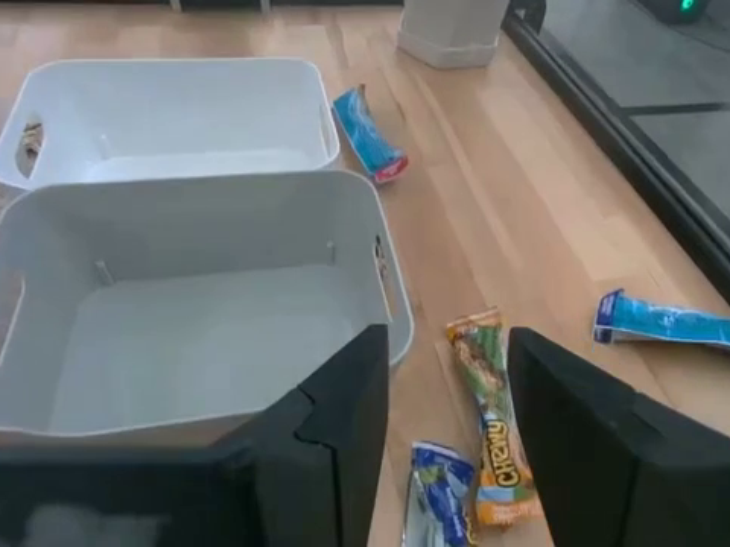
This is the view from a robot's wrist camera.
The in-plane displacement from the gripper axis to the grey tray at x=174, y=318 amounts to 6.1in left and 3.2in down.
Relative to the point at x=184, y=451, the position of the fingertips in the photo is higher.
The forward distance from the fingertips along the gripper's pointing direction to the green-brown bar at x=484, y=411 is 5.6in.
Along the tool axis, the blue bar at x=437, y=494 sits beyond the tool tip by 3.8in.
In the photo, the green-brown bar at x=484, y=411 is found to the right of the gripper.
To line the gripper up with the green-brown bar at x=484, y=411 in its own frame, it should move 1.5in right and 4.7in down.
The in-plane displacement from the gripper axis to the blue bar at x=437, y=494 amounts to 0.4in right and 5.4in down.
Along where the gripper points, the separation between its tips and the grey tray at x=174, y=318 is 7.3in.
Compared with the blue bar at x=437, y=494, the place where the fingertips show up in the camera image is higher.
